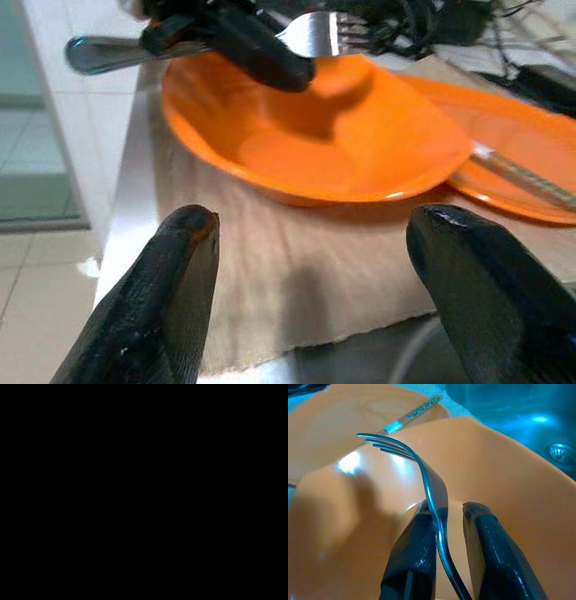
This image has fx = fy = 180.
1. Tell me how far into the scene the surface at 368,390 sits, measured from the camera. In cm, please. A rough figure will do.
32
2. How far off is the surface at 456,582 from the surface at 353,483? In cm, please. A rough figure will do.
14
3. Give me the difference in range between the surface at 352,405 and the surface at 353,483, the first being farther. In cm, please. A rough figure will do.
12
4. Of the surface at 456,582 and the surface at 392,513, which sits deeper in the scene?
surface at 392,513
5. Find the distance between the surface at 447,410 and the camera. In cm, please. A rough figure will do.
29
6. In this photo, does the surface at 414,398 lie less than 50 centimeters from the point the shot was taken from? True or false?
True.
